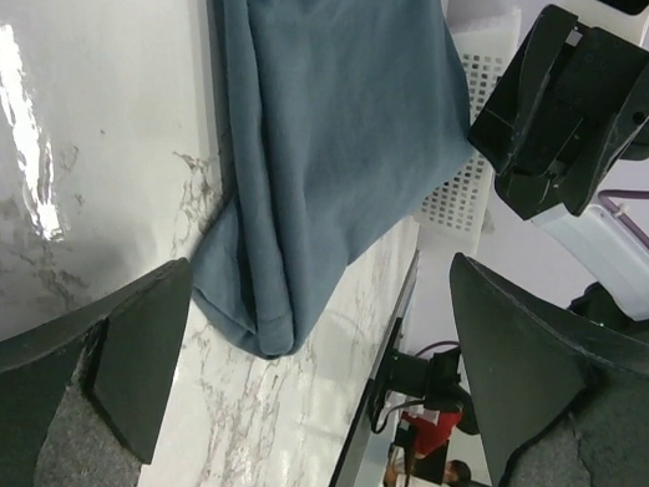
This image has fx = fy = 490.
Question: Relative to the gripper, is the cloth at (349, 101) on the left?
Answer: No

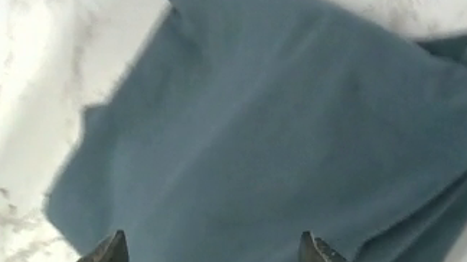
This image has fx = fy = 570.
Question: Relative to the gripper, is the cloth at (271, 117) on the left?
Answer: No

